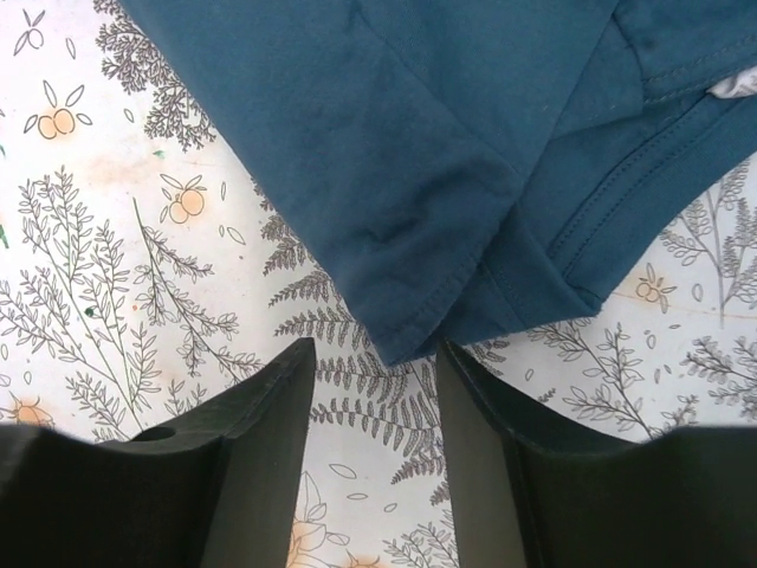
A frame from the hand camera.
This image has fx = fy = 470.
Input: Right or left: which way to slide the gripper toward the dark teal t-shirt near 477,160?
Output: right
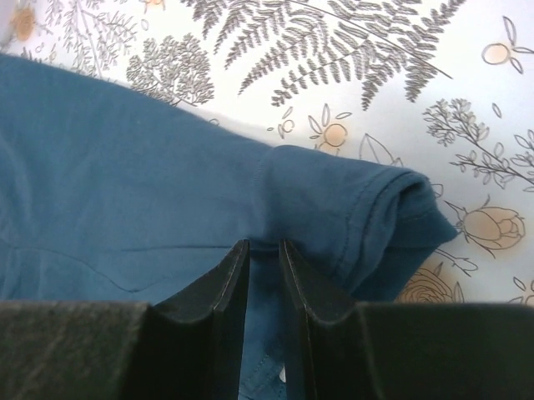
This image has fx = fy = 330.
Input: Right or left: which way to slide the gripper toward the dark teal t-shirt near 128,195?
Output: left
